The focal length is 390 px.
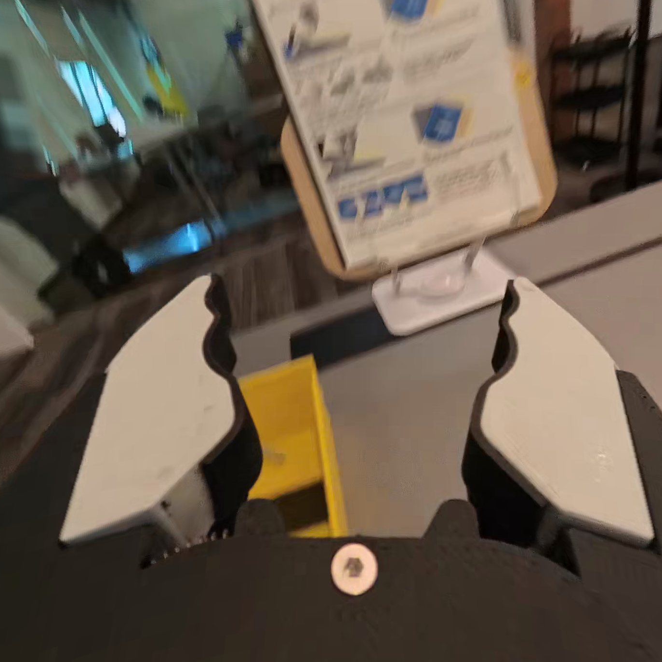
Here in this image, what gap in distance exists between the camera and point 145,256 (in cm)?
376.3

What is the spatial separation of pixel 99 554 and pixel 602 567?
0.071 meters

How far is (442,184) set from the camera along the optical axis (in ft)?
1.618

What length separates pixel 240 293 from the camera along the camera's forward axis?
99.38 inches

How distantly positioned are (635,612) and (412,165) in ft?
1.683

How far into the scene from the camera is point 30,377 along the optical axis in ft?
8.481

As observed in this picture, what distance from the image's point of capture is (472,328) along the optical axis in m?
0.561

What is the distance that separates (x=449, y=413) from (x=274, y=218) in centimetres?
324.3

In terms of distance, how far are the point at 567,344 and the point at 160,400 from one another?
0.092 metres

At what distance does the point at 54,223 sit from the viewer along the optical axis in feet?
10.321

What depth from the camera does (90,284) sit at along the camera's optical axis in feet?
10.782

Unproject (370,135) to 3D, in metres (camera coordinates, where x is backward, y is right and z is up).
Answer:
(-0.477, 0.053, 0.255)

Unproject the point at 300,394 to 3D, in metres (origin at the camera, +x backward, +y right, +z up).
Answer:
(-0.492, -0.033, -0.074)

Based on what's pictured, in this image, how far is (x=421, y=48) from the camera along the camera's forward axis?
44.2 centimetres

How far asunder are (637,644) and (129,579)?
0.062 metres

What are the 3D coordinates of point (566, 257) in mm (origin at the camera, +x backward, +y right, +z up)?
(-610, 399, 127)

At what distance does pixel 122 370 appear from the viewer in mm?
92
